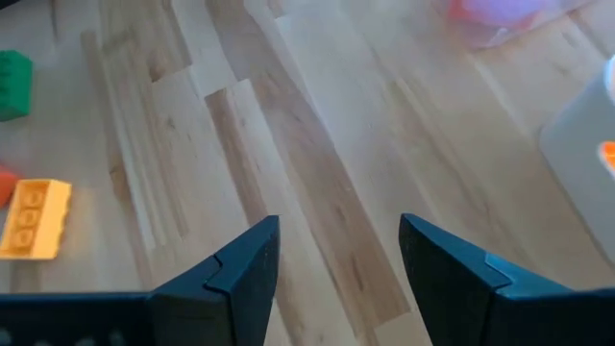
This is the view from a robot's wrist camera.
**Question:** Measured only along the gripper's pointing direction, how far away from the fingertips is the green block located at (15, 63)? Measure in centimetres.
**Answer:** 23.3

**Question:** Measured only along the gripper's pointing direction, how far away from the fingertips is the orange-yellow block located at (39, 205)? Measure in centimetres.
**Answer:** 13.5

**Question:** Is the gripper currently to the right of the orange-yellow block located at (39, 205), so that it must move left? Write 1 for yes and 0 for no.
**Answer:** 1

